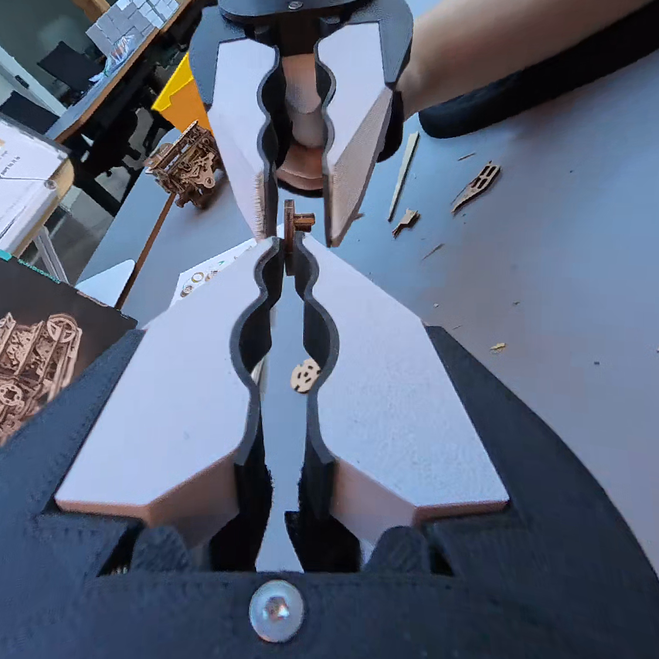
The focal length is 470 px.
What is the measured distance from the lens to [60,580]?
5.7 centimetres

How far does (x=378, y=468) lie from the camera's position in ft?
0.236

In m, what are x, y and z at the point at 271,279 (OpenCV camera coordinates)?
(-0.016, -0.014, 0.119)

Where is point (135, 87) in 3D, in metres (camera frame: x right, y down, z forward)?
(-1.122, -1.396, 2.478)

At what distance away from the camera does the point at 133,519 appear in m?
0.064

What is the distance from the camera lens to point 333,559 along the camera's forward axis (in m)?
0.235

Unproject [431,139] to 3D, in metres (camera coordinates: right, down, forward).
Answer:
(0.082, -0.163, 0.390)

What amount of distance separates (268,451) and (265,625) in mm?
248

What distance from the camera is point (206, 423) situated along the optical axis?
0.252ft

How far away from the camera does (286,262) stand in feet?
0.457

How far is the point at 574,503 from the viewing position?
7.0cm

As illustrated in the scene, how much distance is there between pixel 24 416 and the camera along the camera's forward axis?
1.217 ft

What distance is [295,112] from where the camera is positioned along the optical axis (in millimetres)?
214
